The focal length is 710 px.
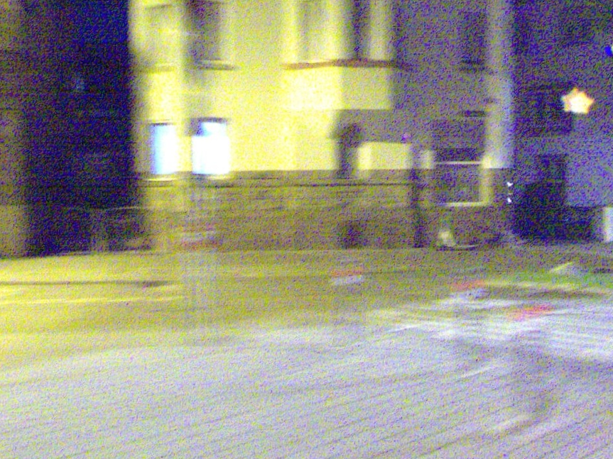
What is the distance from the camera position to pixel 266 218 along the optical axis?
19277 millimetres

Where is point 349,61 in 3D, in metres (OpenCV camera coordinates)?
(1.10, -4.22, 18.35)

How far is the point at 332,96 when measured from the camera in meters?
18.5

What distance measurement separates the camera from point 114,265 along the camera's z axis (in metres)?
16.1

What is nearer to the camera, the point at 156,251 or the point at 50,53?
the point at 156,251

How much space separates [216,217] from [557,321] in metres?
11.3

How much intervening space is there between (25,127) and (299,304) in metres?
12.2

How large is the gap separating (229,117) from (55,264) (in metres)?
5.99

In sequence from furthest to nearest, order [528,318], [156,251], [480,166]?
[480,166], [156,251], [528,318]

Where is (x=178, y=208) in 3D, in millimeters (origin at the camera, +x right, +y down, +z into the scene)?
(-3456, -557, 18738)

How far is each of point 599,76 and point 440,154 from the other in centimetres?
1067

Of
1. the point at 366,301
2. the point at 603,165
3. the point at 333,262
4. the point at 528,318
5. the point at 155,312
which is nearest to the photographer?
the point at 528,318

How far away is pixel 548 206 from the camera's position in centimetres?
2628

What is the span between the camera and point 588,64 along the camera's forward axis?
28171 mm

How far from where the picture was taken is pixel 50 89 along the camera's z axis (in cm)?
2175

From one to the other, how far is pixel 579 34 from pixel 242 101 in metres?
16.0

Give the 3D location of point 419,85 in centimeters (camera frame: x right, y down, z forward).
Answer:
(319, -397, 2030)

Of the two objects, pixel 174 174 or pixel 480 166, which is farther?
pixel 480 166

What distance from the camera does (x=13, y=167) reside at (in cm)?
1784

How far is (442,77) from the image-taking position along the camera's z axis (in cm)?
2047

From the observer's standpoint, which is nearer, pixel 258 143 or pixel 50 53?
pixel 258 143

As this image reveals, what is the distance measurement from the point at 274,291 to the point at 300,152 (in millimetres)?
7419

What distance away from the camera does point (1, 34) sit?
1755 centimetres
